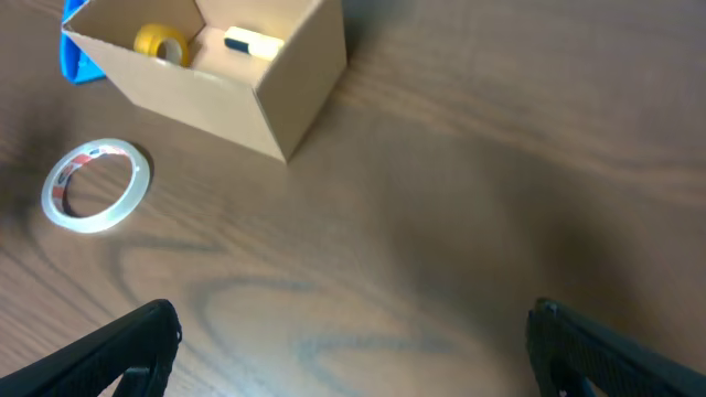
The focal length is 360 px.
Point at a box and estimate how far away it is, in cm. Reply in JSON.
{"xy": [248, 98], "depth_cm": 25.7}
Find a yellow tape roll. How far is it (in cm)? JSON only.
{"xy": [160, 42], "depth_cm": 35.6}
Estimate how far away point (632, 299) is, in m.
0.26
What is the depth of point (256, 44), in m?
0.38
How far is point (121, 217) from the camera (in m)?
0.32
